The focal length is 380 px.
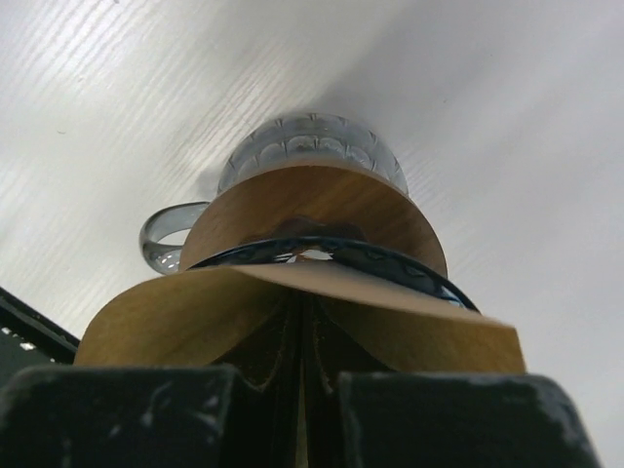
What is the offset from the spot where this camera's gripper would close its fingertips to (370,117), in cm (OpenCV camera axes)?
(3.7, -8.8, 6.8)

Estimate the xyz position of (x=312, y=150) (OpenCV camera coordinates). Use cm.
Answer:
(0.0, -4.0, 17.7)

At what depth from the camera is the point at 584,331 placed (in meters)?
0.28

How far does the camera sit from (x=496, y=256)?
0.828 feet

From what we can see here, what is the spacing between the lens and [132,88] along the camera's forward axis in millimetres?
212

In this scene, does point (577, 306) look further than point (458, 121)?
Yes

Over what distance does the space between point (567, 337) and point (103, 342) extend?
1.023ft

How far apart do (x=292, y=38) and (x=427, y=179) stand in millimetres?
111

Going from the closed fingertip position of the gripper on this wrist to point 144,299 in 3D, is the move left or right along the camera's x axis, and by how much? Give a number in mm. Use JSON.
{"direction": "left", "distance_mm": 31}

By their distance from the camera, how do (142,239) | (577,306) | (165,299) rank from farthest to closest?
(577,306)
(142,239)
(165,299)

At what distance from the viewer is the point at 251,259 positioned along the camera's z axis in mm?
96

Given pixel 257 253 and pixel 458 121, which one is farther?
pixel 458 121

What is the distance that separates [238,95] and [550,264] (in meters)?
0.23

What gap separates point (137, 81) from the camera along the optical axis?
21.0 centimetres

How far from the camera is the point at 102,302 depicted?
27.1cm

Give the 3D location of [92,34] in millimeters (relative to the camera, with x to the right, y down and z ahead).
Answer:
(-117, -108, 201)

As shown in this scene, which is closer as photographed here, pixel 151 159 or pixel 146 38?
pixel 146 38

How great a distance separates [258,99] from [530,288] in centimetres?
21.8

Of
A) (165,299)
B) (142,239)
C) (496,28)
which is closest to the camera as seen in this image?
(165,299)

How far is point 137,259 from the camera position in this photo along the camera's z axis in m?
0.26

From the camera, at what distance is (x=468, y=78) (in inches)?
8.17

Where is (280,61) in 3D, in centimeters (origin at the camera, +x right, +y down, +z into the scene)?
(-1.7, -9.5, 20.5)

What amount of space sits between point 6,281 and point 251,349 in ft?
0.90

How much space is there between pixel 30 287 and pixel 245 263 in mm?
252

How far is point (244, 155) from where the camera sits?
19.8 centimetres

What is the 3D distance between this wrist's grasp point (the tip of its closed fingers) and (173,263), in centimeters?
5.8

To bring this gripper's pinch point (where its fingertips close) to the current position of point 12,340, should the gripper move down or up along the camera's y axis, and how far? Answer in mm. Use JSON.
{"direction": "down", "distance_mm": 58}
